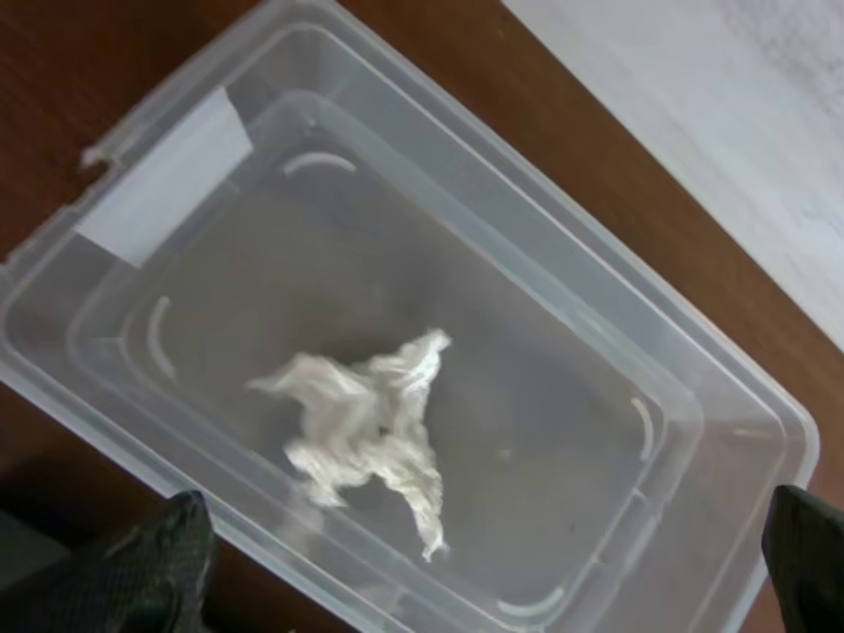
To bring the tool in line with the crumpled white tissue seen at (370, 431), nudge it left.
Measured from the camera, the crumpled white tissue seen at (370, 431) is 29.6 cm away.
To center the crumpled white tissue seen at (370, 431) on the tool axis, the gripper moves 6.4 cm left and 11.0 cm down.
